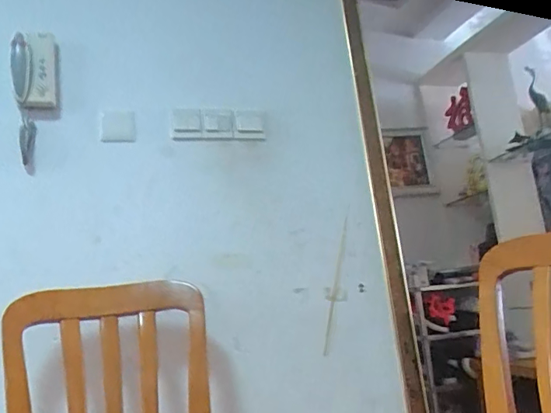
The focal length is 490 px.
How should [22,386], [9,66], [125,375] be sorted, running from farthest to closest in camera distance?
[9,66] → [125,375] → [22,386]

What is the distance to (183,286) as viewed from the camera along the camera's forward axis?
1125 mm

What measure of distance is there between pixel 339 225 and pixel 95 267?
659 millimetres

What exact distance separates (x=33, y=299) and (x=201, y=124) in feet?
2.100

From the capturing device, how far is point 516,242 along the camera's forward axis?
1058 mm

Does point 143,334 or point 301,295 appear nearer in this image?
point 143,334

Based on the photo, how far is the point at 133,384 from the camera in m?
1.054

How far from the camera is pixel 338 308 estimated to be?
137.7 centimetres

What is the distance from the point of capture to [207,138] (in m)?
1.370

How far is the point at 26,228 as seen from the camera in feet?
4.042

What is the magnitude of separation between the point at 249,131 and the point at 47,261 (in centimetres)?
65.2

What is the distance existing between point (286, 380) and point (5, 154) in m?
0.935

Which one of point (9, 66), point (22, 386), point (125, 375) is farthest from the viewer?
point (9, 66)

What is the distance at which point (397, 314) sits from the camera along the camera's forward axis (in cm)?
148.6

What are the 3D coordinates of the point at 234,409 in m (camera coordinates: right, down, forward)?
(-0.106, 0.519, 1.249)

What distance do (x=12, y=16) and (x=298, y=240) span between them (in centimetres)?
98.8

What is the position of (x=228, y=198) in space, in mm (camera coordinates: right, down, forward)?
(-129, -23, 1354)

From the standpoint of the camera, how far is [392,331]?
1407mm

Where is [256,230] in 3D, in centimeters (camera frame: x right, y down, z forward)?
(-5.2, 6.7, 134.5)

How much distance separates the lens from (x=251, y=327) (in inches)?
50.38

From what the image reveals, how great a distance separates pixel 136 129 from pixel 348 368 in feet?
2.904
